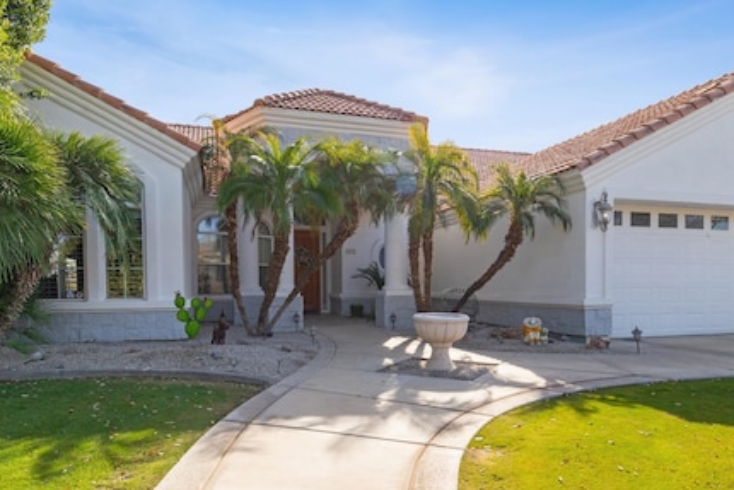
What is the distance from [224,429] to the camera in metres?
5.51

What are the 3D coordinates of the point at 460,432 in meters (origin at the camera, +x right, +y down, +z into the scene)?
(0.96, 1.94, 5.51)

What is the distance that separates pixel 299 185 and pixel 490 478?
25.0 feet

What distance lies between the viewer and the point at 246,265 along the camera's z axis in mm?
13978

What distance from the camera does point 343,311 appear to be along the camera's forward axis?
17516mm

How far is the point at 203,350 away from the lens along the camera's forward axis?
385 inches

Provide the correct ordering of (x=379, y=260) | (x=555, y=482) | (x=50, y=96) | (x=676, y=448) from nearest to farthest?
(x=555, y=482)
(x=676, y=448)
(x=50, y=96)
(x=379, y=260)

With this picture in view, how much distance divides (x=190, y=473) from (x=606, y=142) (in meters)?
12.6

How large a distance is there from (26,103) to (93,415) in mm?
7525

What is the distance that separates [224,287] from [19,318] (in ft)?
17.8

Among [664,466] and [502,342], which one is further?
[502,342]

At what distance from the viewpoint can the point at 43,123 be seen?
10.9 meters

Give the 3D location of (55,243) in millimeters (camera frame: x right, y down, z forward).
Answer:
(-5565, -17, 9953)

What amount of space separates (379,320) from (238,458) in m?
10.2

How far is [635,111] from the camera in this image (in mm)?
16053

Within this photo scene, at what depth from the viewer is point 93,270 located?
11.2 meters

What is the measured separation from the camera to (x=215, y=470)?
443 centimetres

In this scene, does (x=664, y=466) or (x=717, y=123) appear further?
(x=717, y=123)

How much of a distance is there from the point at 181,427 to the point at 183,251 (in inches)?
254

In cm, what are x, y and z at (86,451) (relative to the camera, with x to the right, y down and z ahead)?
(-260, 192, 506)

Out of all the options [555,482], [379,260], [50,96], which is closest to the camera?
[555,482]

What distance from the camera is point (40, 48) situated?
11.3 m

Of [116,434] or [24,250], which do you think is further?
[24,250]
